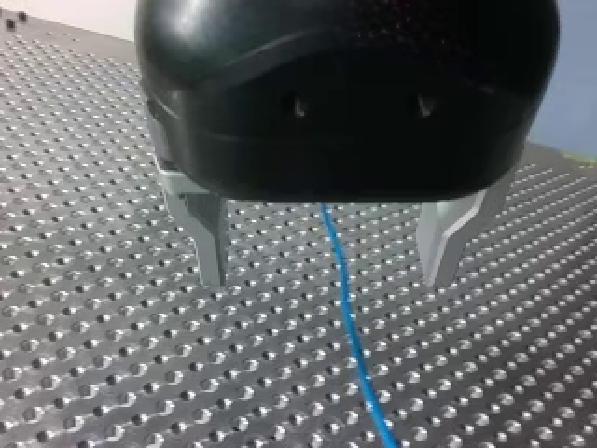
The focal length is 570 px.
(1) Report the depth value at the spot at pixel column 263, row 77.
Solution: 74 millimeters, roughly.
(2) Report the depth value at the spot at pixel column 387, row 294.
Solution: 413 millimeters, roughly.
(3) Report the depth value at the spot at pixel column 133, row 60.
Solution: 632 millimeters, roughly.
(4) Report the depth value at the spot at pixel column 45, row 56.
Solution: 592 millimeters, roughly.
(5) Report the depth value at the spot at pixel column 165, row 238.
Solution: 406 millimeters, roughly.
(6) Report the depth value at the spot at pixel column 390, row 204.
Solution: 511 millimeters, roughly.
